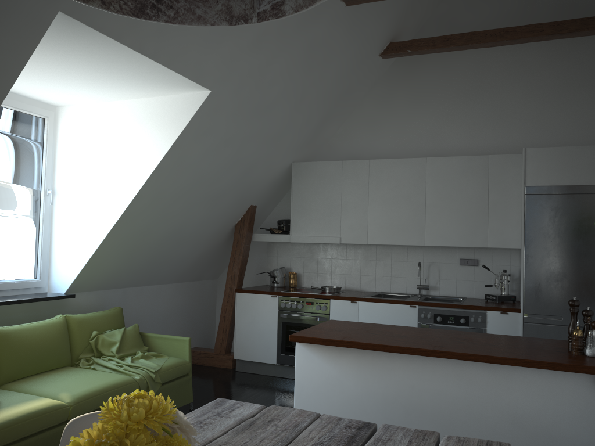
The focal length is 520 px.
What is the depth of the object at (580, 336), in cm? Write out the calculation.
Opposite edges: (586, 322), (579, 354)
Real span ≈ 17.1 cm
Span in the image = sqrt((586 - 579)^2 + (354 - 322)^2) = 33 px
Distance = focal length * real span / span in the image = 520 * 17.1 / 33 = 269.5 cm
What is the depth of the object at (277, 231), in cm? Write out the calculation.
Opposite edges: (261, 229), (289, 233)
Real span ≈ 33.2 cm
Span in the image = sqrt((289 - 261)^2 + (233 - 229)^2) = 28 px
Distance = focal length * real span / span in the image = 520 * 33.2 / 28 = 616.6 cm
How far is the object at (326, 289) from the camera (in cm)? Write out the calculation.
Opposite edges: (310, 288), (341, 288)
Real span ≈ 34.3 cm
Span in the image = 341 - 310 = 31 px
Distance = focal length * real span / span in the image = 520 * 34.3 / 31 = 575.4 cm
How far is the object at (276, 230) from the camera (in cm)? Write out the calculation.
Opposite edges: (259, 228), (289, 232)
Real span ≈ 35.8 cm
Span in the image = sqrt((289 - 259)^2 + (232 - 228)^2) = 30 px
Distance = focal length * real span / span in the image = 520 * 35.8 / 30 = 620.5 cm
